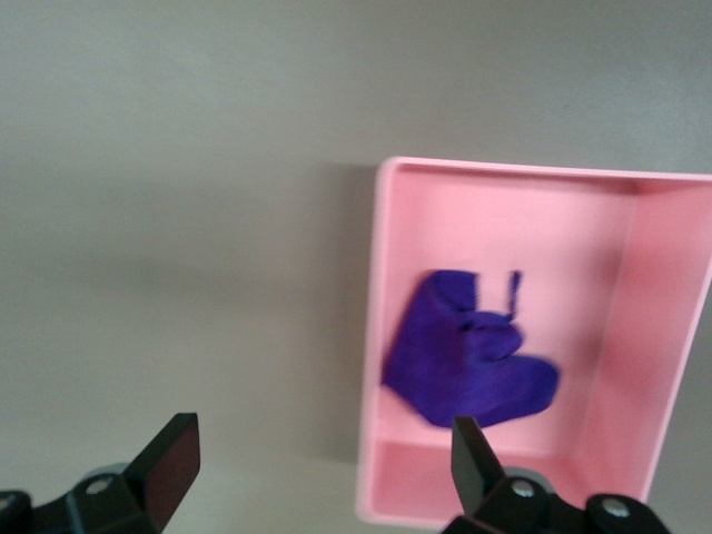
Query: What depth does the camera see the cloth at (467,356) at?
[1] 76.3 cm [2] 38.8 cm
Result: 2
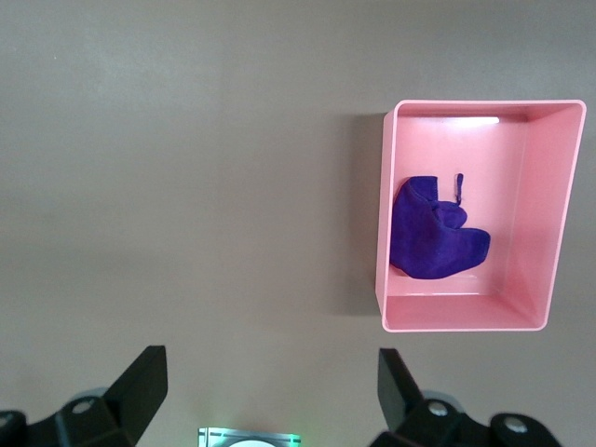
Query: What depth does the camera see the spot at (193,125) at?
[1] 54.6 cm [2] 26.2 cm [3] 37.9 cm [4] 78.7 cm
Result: 1
